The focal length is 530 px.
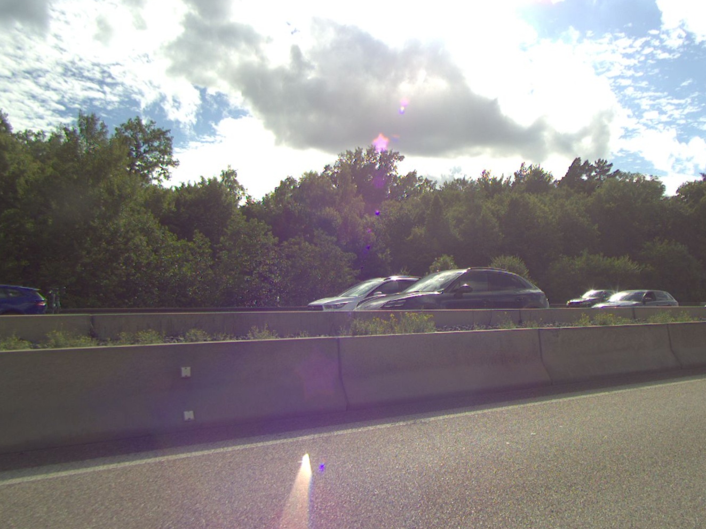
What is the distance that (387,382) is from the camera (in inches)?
255

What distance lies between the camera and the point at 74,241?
28.9m

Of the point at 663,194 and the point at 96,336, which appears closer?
the point at 96,336

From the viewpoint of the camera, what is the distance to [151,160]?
5850cm

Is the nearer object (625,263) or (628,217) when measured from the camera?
(625,263)

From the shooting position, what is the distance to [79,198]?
30.1 m

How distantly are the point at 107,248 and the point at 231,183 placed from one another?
2362 cm

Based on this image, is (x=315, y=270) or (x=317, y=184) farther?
(x=317, y=184)

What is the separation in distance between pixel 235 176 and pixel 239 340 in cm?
5000

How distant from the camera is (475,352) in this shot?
7.33m

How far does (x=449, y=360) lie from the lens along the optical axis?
706 cm

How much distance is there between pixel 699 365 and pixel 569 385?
3822 millimetres

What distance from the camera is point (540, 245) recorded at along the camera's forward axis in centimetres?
6449

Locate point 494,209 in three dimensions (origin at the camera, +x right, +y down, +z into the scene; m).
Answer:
(17.38, -6.43, 64.36)

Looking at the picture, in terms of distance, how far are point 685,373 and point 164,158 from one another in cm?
6721

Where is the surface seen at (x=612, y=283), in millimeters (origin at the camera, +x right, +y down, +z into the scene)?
(27534, 1935, 55478)

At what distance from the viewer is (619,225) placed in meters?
72.5

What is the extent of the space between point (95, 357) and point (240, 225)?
3140 cm

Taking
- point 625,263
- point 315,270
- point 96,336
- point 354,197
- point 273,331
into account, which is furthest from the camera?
point 354,197

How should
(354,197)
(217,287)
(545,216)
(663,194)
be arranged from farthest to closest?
(663,194) → (354,197) → (545,216) → (217,287)

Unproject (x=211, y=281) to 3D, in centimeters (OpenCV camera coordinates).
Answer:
(-937, 112, 3468)

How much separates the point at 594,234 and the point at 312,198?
120ft

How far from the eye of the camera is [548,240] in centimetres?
6369
